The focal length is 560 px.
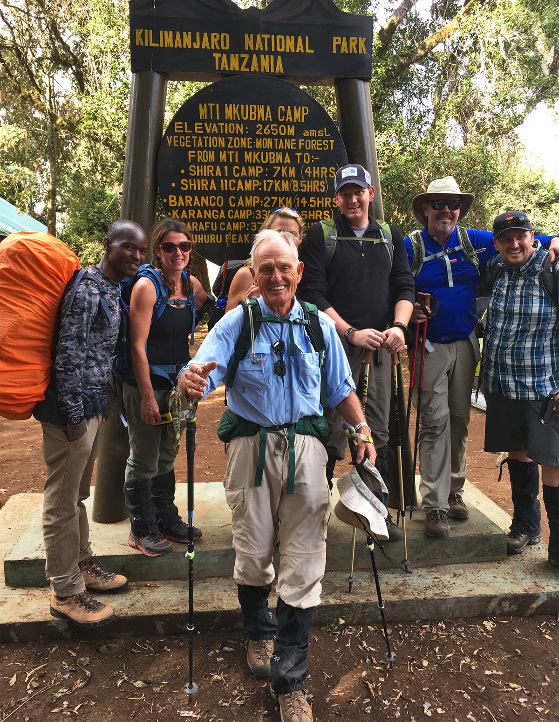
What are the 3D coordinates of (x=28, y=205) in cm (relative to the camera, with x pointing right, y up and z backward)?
(-821, 508, -1828)

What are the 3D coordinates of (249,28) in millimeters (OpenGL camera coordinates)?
(-231, 2552, -4301)

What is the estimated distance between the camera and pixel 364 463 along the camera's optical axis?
9.16 ft

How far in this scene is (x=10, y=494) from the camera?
6066 mm

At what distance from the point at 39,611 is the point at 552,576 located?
3.41 metres

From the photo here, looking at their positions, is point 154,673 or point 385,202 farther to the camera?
point 385,202

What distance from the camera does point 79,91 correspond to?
591 inches

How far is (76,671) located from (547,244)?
412cm

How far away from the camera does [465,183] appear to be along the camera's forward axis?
13.3 meters

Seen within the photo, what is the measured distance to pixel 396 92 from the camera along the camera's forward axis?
15141 millimetres

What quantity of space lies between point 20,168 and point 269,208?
1550 cm

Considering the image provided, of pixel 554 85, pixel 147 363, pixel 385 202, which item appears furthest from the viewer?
pixel 554 85

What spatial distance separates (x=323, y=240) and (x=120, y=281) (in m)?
1.34

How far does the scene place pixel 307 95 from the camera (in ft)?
14.5

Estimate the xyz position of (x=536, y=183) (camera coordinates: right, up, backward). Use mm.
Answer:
(10695, 7369, -23297)

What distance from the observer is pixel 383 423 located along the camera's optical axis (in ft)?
12.8

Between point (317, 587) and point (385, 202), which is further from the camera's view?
point (385, 202)

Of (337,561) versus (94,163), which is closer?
(337,561)

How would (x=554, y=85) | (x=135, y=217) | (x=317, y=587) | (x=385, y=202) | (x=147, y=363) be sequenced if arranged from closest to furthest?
1. (x=317, y=587)
2. (x=147, y=363)
3. (x=135, y=217)
4. (x=385, y=202)
5. (x=554, y=85)

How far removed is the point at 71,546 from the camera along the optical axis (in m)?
3.22

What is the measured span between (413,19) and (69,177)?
1125cm

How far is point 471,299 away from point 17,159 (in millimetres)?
16063

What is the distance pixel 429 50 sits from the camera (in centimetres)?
1512
